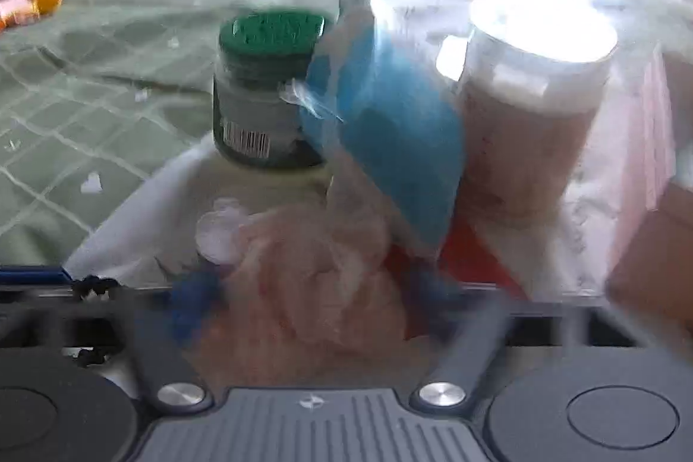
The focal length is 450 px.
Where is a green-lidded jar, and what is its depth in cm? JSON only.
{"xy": [267, 49], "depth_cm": 20.9}
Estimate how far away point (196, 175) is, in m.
0.244
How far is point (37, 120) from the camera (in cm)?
28.7
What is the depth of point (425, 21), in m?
0.440
